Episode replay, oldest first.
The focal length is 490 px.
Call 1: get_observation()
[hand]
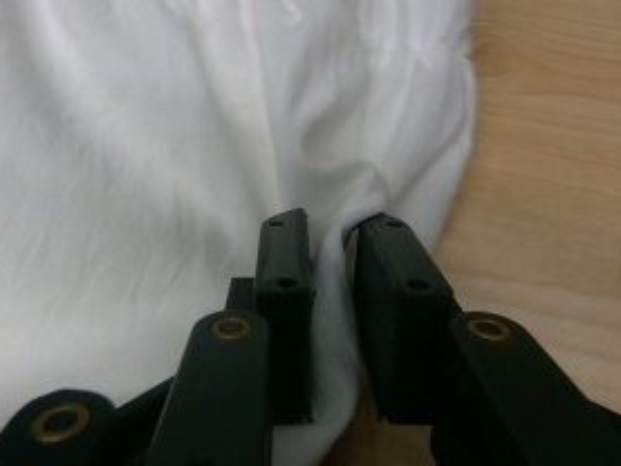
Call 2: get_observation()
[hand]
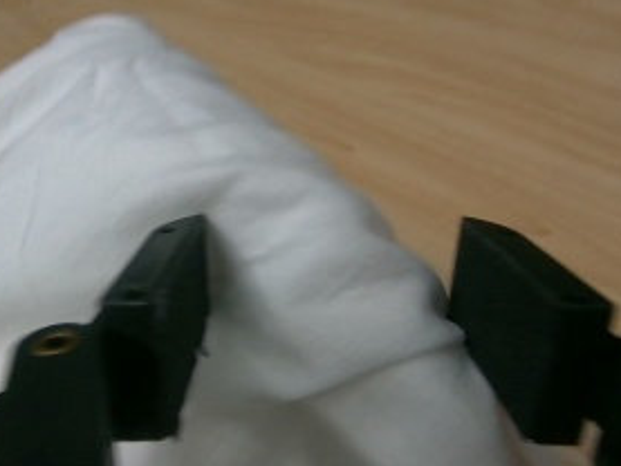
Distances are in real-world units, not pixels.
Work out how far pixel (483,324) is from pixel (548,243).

Around 134 mm.

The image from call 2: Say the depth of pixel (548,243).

204 mm.

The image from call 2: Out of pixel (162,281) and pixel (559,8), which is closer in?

It looks like pixel (162,281) is nearer.

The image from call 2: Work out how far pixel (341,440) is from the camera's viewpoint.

Depth: 93 mm.

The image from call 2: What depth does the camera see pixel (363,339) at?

96 mm or so.

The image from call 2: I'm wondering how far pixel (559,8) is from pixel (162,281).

Straight line: 320 mm.

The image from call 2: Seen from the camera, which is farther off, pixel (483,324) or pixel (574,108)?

Farther: pixel (574,108)

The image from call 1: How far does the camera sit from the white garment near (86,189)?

104 mm from the camera.

